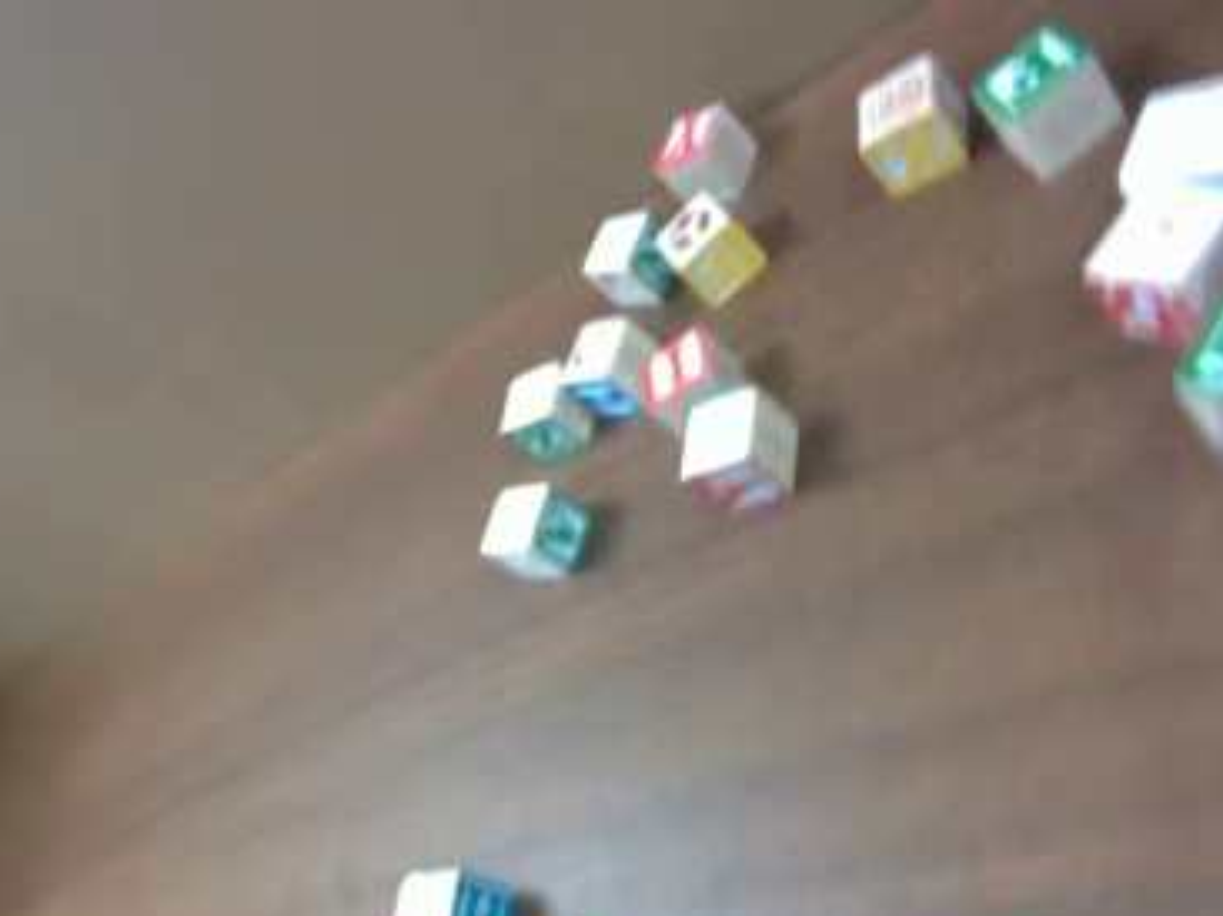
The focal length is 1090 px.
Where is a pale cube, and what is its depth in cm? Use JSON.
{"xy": [740, 432], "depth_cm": 39.0}
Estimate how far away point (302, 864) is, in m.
0.526
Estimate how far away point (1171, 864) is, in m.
0.256
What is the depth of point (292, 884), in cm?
52.6
